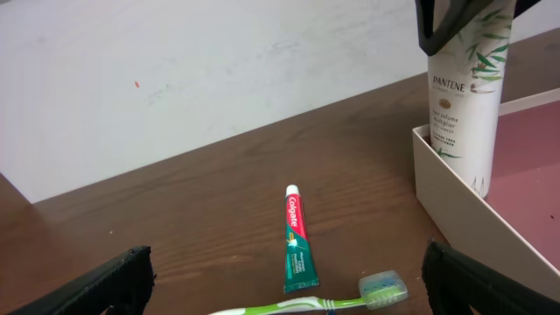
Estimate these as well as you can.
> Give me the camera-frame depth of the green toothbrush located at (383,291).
234 mm
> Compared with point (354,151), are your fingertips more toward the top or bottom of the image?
bottom
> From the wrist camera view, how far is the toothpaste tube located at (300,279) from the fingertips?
199 mm
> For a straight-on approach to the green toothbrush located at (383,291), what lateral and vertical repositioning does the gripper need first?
85 mm to the right, 130 mm down
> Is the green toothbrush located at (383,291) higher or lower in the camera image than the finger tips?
lower
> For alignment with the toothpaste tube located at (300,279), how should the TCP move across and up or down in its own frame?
18 mm to the right, 154 mm down
